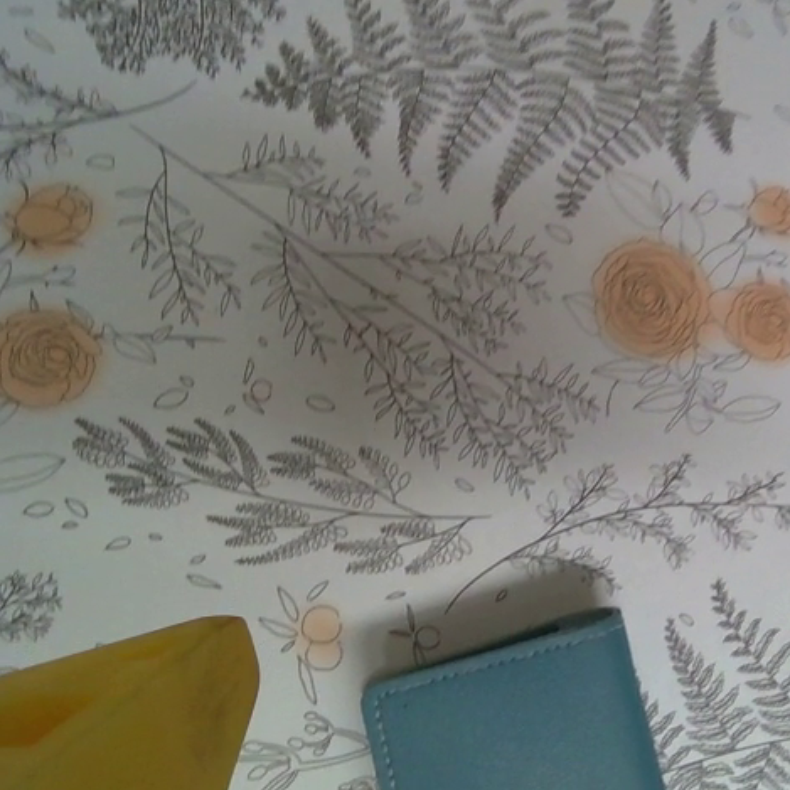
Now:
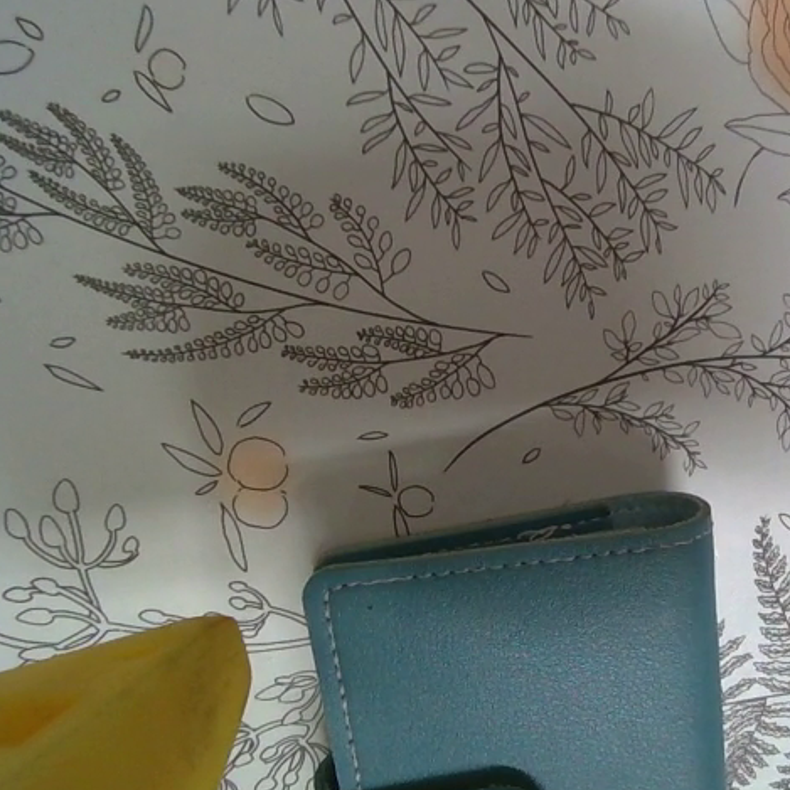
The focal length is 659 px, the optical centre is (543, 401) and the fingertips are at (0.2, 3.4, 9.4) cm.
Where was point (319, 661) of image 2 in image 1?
[373, 750]
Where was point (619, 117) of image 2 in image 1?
[526, 376]
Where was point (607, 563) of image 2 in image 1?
[555, 654]
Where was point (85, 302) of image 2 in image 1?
[212, 532]
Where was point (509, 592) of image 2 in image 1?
[495, 683]
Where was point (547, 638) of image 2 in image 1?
[524, 713]
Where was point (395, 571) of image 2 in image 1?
[419, 679]
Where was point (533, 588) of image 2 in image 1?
[510, 679]
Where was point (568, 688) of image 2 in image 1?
[544, 748]
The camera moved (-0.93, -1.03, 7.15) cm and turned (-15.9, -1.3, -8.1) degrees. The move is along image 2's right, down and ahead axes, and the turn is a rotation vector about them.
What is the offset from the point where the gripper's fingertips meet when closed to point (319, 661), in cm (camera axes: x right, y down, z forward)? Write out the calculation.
Same point in image 1: (373, 750)
Lens distortion: small
Corrected for the turn = (373, 750) rotated by (15.9, 1.3, 8.1) degrees = (373, 518)
Parallax in y = 518 - 661 = -143 px
Pixels from centre = 518 - 401 = 117 px
Depth = (focal length * move down - pixels from centre * move ahead) / parallax = (659 * (-1.03) - 117 * 7.15) / (-143) = (-678.77 - 836.55) / (-143) = -1515.32 / (-143) = 10.6 cm
Right of the camera = (x - centre x) * depth / focal length = (319 - 543) * 10.6 / 659 = -3.6 cm
Down from the camera = (y - centre y) * depth / focal length = (661 - 401) * 10.6 / 659 = 4.2 cm
Offset = (right, down, depth) - fingertips = (-3.6, 4.2, 10.6) - (0.2, 3.4, 9.4) = (-3.8, 0.8, 1.2) cm
Between the fingers? maybe
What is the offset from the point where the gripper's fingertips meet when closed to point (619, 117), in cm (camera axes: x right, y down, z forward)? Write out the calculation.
Same point in image 1: (526, 376)
Lens distortion: small
Corrected for the turn = (526, 376) rotated by (15.9, 1.3, 8.1) degrees = (558, 185)
Parallax in y = 185 - 117 = 68 px
Pixels from centre = 185 - 401 = -216 px
Depth = (focal length * move down - pixels from centre * move ahead) / parallax = (659 * (-1.03) - (-216) * 7.15) / 68 = (-678.77 - (-1544.4)) / 68 = 865.63 / 68 = 12.7 cm
Right of the camera = (x - centre x) * depth / focal length = (619 - 543) * 12.7 / 659 = 1.5 cm
Down from the camera = (y - centre y) * depth / focal length = (117 - 401) * 12.7 / 659 = -5.5 cm
Offset = (right, down, depth) - fingertips = (1.5, -5.5, 12.7) - (0.2, 3.4, 9.4) = (1.3, -8.9, 3.3) cm
Between the fingers? no
